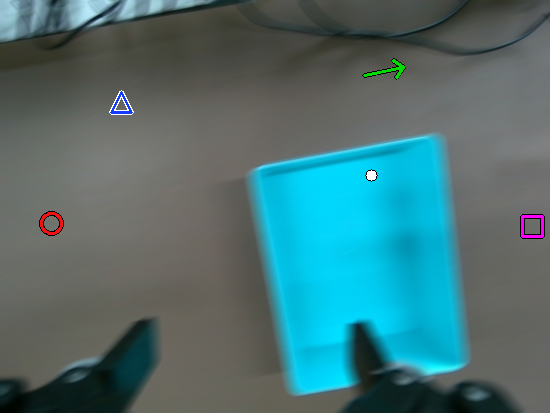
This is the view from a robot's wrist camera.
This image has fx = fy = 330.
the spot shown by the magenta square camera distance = 0.522m
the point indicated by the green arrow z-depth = 0.499m
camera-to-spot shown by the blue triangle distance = 0.514m
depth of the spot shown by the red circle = 0.538m
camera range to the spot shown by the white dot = 0.517m
